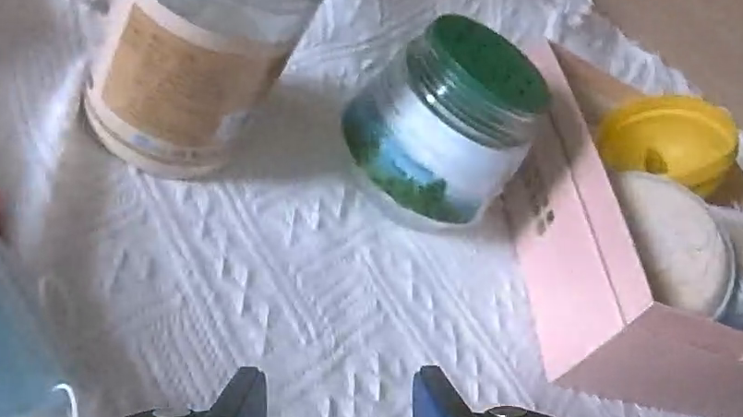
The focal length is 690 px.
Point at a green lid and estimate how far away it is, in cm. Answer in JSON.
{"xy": [489, 62], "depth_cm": 29.7}
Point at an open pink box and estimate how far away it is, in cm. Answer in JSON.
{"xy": [604, 271], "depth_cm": 29.1}
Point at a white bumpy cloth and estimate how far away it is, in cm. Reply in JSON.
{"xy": [299, 271], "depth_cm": 27.7}
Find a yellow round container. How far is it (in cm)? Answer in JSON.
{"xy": [668, 142], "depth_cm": 39.8}
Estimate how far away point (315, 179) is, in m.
0.318
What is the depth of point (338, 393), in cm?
24.8
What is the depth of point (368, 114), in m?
0.312
